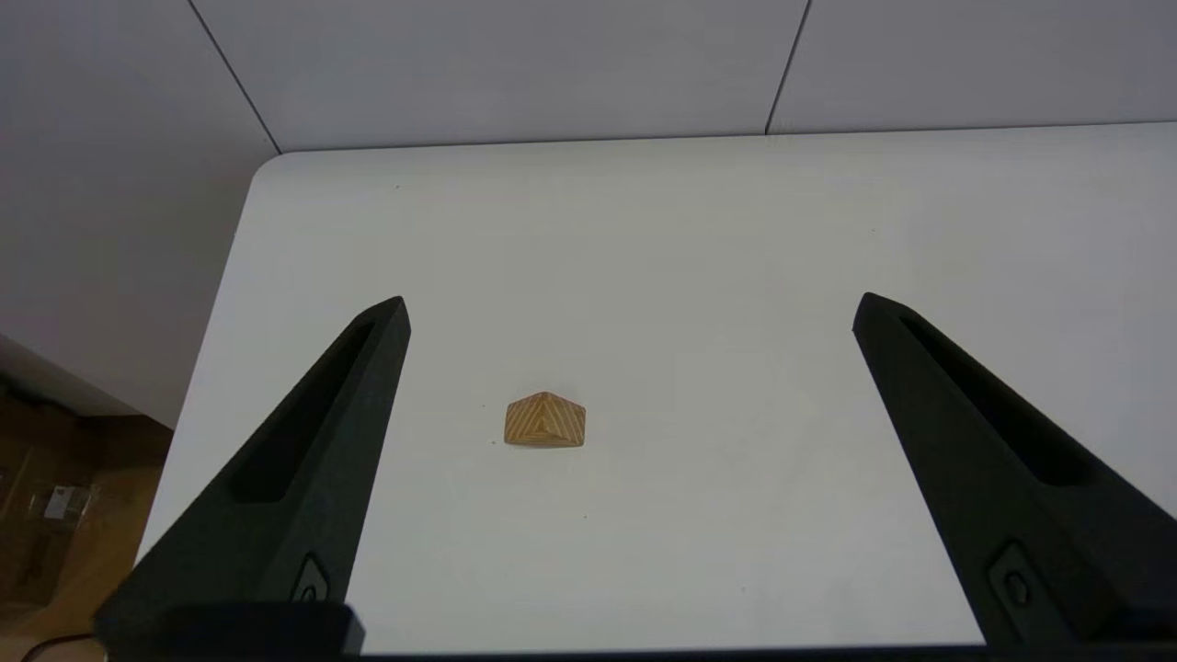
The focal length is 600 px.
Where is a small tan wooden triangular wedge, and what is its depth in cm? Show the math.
Position in the image: (544, 420)
Endpoints: (505, 419), (586, 419)
Size in the image = 586 - 505 = 81 px
Actual size: about 4.9 cm
Distance from the camera = focal length * actual size / size in the image = 600 * 4.9 / 81 = 36.3 cm
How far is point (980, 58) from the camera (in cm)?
43.7
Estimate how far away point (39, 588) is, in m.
0.942
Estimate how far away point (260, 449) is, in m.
0.081
